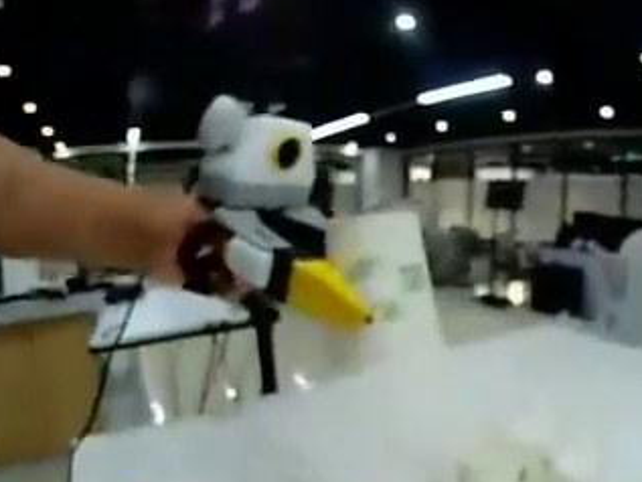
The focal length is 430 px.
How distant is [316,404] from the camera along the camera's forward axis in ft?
2.22

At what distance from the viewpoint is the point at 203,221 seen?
290mm

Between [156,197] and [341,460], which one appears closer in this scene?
[156,197]

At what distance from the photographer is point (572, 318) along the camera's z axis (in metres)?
3.81

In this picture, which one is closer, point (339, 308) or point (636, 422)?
point (339, 308)

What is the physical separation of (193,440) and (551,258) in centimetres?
449.2

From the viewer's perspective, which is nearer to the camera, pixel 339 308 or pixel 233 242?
pixel 339 308

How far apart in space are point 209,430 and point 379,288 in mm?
496

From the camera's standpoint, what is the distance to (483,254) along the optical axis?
568.9 cm

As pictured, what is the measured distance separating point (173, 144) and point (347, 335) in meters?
7.12

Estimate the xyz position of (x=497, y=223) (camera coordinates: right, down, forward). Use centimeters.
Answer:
(239.6, -28.1, 556.3)

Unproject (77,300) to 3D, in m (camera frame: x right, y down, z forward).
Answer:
(-1.168, 0.218, 1.788)

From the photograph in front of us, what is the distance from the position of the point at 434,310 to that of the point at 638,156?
19.227ft

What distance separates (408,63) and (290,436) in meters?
4.64

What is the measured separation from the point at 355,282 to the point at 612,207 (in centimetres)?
583.6

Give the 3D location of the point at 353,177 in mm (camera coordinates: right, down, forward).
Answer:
(471, -977, 6537)

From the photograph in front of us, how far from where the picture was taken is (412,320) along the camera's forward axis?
0.22 m

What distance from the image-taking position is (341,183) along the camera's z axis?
644.9 cm

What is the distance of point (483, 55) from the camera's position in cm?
401.2

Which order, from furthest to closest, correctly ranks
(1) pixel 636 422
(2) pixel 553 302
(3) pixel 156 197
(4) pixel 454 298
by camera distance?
(4) pixel 454 298 → (2) pixel 553 302 → (1) pixel 636 422 → (3) pixel 156 197

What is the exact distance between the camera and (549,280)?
4146 mm

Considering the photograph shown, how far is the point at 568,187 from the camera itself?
5.07 metres

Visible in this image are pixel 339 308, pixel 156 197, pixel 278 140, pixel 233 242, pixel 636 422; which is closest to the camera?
pixel 339 308
